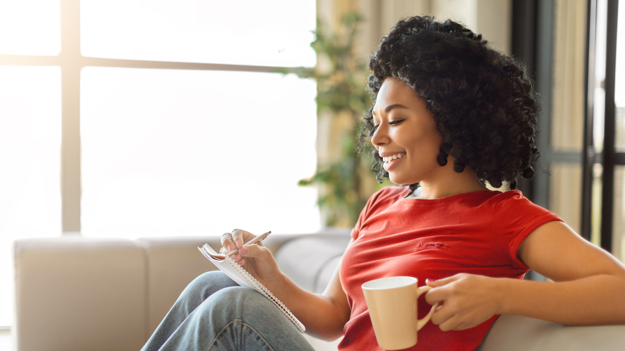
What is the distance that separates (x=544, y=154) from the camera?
8.49 feet

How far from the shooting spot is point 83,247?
5.44ft

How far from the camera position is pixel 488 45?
1154 mm

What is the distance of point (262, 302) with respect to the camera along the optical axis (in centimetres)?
95

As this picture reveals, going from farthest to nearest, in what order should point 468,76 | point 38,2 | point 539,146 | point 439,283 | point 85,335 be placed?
point 38,2, point 539,146, point 85,335, point 468,76, point 439,283

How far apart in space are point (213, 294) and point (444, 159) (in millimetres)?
575

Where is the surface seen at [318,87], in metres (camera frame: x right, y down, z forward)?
(0.04, -0.60, 3.30)

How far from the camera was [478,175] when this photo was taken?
109cm

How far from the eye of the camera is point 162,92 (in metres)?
3.35

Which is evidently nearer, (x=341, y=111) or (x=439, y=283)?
(x=439, y=283)

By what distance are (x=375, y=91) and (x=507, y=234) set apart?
55 centimetres

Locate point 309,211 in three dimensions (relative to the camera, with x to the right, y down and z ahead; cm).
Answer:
(-2, 28, 375)

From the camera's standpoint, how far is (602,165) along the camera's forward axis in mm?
2184

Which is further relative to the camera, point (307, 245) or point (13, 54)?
point (13, 54)

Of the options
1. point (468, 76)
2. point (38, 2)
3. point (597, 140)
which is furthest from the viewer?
point (38, 2)

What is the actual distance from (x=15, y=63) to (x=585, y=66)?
127 inches

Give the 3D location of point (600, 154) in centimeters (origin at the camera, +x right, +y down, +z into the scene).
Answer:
(131, -10, 219)

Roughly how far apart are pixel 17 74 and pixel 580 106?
3.28 meters

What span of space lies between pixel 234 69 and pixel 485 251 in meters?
2.84

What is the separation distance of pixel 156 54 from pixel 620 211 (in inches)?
114

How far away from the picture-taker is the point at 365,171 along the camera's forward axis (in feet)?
10.7

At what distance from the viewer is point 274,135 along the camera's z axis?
361 cm

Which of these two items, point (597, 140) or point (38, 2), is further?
point (38, 2)
